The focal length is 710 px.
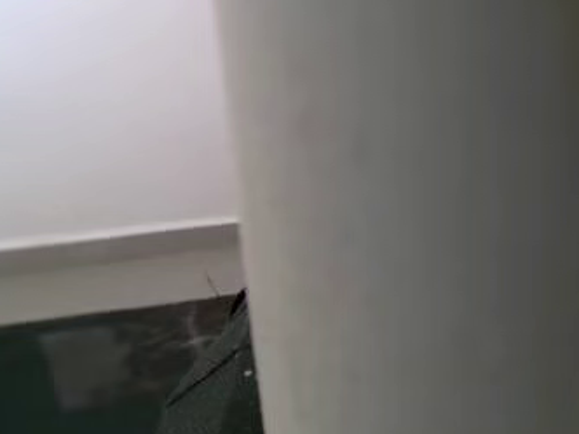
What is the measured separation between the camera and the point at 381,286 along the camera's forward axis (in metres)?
0.05

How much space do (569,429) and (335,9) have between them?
34mm

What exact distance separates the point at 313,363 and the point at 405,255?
1.4cm

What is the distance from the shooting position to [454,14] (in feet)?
0.13

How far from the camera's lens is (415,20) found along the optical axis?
1.57 inches

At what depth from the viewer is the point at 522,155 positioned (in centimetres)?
4.1

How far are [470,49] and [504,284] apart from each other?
0.02 metres

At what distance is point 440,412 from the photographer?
0.05 metres

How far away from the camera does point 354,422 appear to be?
0.184 feet

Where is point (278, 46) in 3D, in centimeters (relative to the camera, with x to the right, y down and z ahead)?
(-0.1, -1.1, 4.5)

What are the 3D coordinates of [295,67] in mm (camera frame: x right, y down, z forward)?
(0, -10, 45)

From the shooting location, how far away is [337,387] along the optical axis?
0.183ft

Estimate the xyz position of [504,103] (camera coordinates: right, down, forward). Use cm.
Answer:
(1.3, -0.7, 4.0)

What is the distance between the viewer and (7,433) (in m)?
0.39

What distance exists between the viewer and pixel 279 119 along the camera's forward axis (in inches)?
1.89
